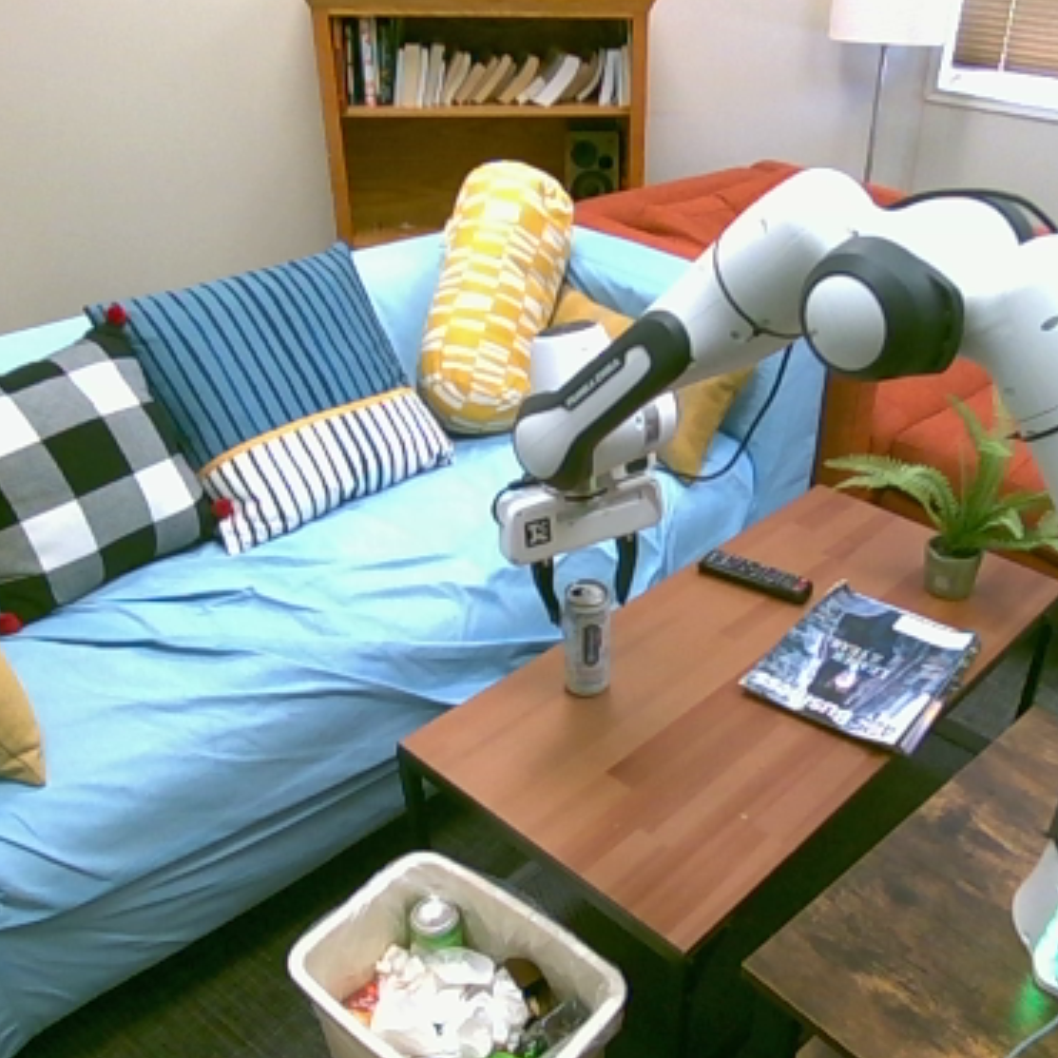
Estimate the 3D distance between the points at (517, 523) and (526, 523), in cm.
1.1
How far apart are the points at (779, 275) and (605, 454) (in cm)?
27.4
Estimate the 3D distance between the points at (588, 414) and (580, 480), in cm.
7.8
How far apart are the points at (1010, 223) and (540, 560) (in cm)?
63.3
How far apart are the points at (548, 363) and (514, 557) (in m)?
0.221
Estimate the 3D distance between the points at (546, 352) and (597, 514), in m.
0.205
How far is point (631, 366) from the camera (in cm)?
99.5
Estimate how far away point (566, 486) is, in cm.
110.9
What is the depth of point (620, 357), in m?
0.998
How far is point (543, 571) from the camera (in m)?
1.300
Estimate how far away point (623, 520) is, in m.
1.312
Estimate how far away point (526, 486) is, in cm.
124.8
